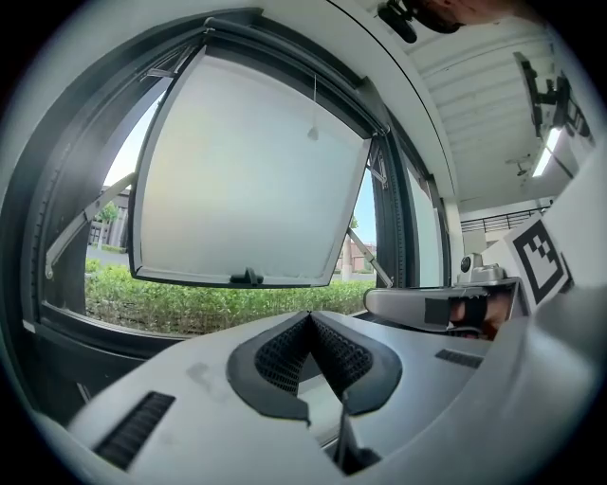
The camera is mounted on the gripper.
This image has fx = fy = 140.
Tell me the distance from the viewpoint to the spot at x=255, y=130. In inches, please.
Approx. 15.0 in.
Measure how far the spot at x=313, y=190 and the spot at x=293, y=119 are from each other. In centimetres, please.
Approx. 28.2 cm.
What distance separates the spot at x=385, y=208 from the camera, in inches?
Approx. 20.4 in.
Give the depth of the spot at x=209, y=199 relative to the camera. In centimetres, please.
Approx. 37.4 cm.
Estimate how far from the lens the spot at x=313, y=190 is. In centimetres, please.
Approx. 55.0 cm.
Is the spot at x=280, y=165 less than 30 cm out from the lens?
No.
